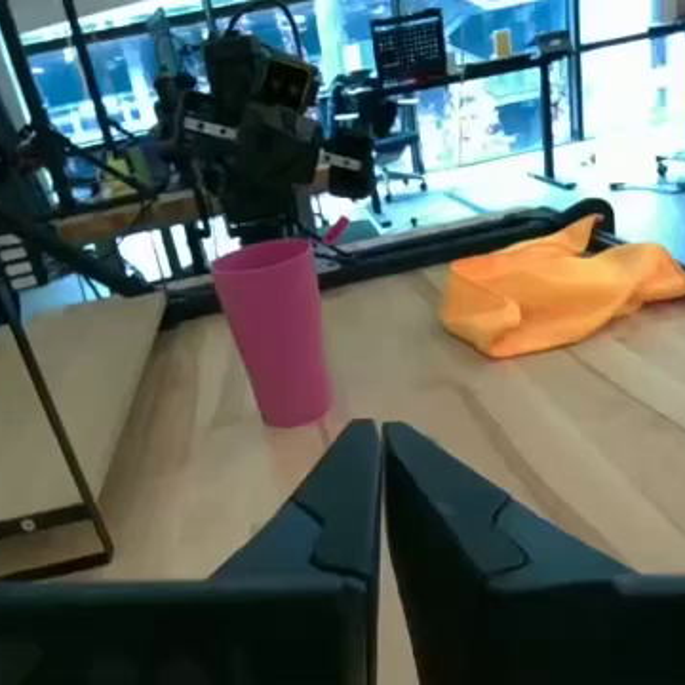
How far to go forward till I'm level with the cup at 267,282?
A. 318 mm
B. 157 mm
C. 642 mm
A
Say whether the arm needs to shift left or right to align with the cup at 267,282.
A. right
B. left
B
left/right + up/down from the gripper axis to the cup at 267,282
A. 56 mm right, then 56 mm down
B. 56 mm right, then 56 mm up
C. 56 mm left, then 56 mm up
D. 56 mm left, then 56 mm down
D
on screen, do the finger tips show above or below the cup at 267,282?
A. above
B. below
B
